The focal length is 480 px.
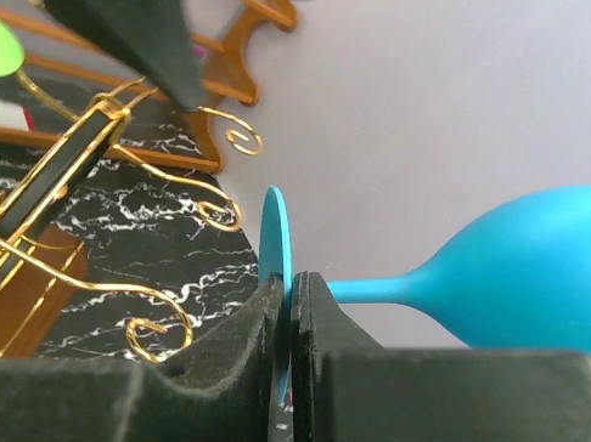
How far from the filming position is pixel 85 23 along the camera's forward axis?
0.208 m

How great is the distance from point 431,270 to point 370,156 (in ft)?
1.840

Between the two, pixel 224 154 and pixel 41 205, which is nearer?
pixel 41 205

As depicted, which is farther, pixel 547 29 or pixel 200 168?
pixel 200 168

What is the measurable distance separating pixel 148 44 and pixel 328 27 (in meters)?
0.595

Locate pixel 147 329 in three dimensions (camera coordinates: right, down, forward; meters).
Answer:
(-0.182, 0.134, 0.596)

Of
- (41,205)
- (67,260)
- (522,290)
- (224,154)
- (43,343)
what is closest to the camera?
(522,290)

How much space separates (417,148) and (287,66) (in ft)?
0.905

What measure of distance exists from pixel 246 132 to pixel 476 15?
1.378ft

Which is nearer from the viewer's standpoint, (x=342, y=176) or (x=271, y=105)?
(x=342, y=176)

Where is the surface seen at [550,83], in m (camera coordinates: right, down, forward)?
(0.312, -0.169, 0.570)

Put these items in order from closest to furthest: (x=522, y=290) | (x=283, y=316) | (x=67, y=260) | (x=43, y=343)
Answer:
(x=283, y=316), (x=522, y=290), (x=43, y=343), (x=67, y=260)

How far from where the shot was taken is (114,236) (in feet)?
2.135

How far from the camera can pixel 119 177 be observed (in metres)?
0.721

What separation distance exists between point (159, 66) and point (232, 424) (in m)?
0.187

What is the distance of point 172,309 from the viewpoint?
637 mm

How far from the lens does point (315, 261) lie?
782mm

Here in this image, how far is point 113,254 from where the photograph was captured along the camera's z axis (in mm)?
633

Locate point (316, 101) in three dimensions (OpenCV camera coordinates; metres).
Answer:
(0.035, -0.192, 0.771)

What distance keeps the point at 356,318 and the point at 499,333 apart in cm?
58.6

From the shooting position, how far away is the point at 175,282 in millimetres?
671

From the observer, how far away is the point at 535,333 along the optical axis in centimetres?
15.4

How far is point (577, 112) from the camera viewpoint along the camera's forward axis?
553 millimetres
